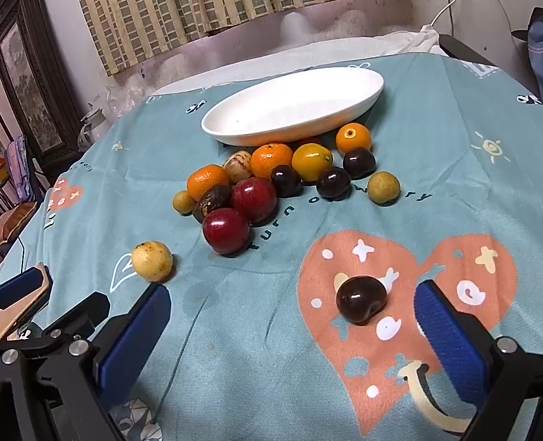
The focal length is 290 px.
Depth reading at pixel (138, 407)? [mm] Roughly is fine. 161 millimetres.
What distance separates pixel (399, 229) from pixel (272, 392)? [mm] Roughly is fine. 149 millimetres.
Depth reading at pixel (106, 74)? [mm] Roughly is fine. 1311 millimetres.
Depth order question: does pixel (259, 81) come after pixel (272, 392) going away from the camera? Answer yes or no. Yes.
What is the depth value of pixel (229, 89)? [mm] Roughly is fine. 590 millimetres.
does pixel (449, 33) sit further than 1600 millimetres away from the lens
Answer yes or no. No.
I want to know how far pixel (399, 229) is from the camera. [mm] Roughly is fine. 211 millimetres.
